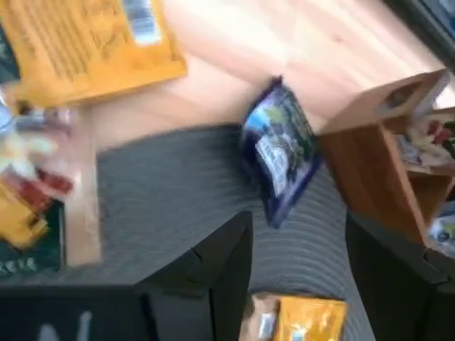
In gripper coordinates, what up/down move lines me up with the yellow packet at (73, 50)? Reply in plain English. The up/down offset of the yellow packet at (73, 50) from the tool axis, in the gripper's frame, is 0.060 m up.
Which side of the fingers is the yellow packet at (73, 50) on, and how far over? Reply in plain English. The arm's lateral step to align the jaws with the yellow packet at (73, 50) is 0.087 m left.
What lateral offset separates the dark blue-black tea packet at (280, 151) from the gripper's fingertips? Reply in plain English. The side-to-side move that centers the gripper on the dark blue-black tea packet at (280, 151) is 0.006 m left.
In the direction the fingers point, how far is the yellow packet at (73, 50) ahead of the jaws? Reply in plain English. In the gripper's forward direction, the gap from the tips to the yellow packet at (73, 50) measures 0.030 m.
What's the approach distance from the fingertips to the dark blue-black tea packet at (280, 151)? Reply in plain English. To be level with the dark blue-black tea packet at (280, 151), the gripper must still advance 0.060 m.
